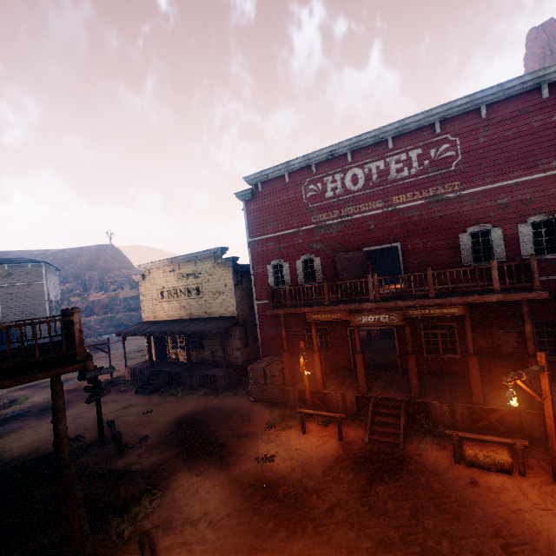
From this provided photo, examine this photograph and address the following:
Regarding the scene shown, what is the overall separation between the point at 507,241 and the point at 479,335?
412 centimetres

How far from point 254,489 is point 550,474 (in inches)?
322

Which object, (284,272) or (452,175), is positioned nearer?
(452,175)

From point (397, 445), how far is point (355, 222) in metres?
9.90

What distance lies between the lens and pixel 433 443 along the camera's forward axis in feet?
31.1

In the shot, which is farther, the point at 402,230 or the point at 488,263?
the point at 402,230

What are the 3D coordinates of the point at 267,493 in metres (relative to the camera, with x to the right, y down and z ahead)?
(-0.32, 6.27, 8.07)

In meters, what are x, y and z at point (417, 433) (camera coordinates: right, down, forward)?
(5.06, 5.63, 10.09)

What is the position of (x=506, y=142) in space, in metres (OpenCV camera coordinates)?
(9.32, -5.54, 11.32)

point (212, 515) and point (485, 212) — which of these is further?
point (485, 212)

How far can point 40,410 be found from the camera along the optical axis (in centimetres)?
1716

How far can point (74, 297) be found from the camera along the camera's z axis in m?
53.0

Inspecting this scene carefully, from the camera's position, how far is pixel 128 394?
59.4ft

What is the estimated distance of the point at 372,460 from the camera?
29.4ft

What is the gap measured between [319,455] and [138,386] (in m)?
15.1

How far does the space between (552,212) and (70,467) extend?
55.8 ft

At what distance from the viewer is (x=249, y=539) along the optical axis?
6.67 m

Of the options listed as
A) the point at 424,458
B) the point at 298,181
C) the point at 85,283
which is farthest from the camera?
the point at 85,283

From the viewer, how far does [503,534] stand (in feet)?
19.9

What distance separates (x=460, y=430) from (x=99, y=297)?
196 feet

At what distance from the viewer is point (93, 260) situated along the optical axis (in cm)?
6838

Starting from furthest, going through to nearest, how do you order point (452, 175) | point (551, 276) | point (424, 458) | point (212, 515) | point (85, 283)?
point (85, 283), point (452, 175), point (551, 276), point (424, 458), point (212, 515)

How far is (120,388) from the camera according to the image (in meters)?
19.6
